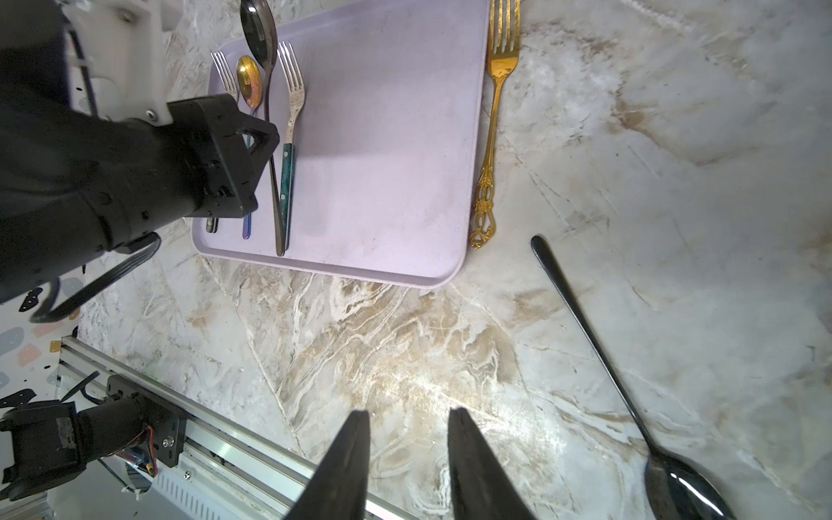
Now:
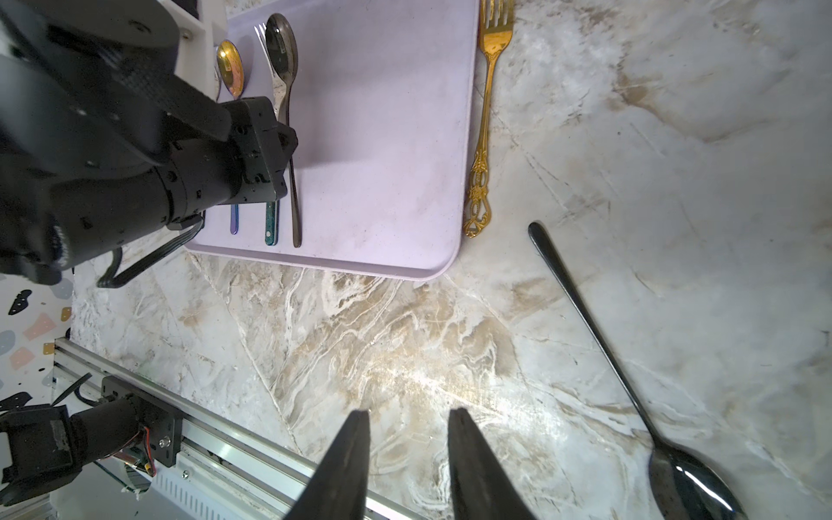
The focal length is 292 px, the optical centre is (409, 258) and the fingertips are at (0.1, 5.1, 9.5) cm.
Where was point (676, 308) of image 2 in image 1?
[671, 321]
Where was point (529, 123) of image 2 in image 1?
[532, 143]
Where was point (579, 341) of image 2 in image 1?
[578, 350]
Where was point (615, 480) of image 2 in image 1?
[612, 487]
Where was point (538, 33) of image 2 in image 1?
[543, 60]
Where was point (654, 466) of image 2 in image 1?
[650, 474]
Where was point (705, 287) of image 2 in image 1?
[698, 301]
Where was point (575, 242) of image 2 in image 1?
[575, 255]
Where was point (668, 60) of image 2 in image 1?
[663, 88]
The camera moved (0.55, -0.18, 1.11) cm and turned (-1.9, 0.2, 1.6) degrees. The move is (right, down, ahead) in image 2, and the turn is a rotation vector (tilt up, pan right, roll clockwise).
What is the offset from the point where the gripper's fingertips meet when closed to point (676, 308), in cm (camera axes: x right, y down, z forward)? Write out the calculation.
Same point in image 1: (671, 321)
Lens distortion: small
Without the rotation = (671, 321) rotated by (1.9, -0.2, -1.6) degrees = (669, 304)
Parallax in x = 669 - 676 = -7 px, too small to triangulate
Estimated depth ~ 18.6 cm
Right of the camera ~ 17.0 cm
Down from the camera ~ 3.0 cm
From the fingertips = (right, down, depth) - fingertips = (17.0, 3.0, 18.6) - (0.1, 5.1, 9.5) = (16.9, -2.1, 9.1) cm
If I closed now, would that point be between the fingertips? no
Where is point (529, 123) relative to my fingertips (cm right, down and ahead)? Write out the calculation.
Same point in image 1: (532, 143)
Lens distortion: small
Without the rotation = (532, 143) rotated by (1.9, -0.2, -1.6) degrees = (529, 128)
Parallax in y = 128 - 123 = 5 px, too small to triangulate
Estimated depth ~ 22.4 cm
Right of the camera ~ 9.2 cm
Down from the camera ~ -9.7 cm
From the fingertips = (right, down, depth) - fingertips = (9.2, -9.7, 22.4) - (0.1, 5.1, 9.5) = (9.1, -14.8, 12.9) cm
If I closed now, would that point be between the fingertips? no
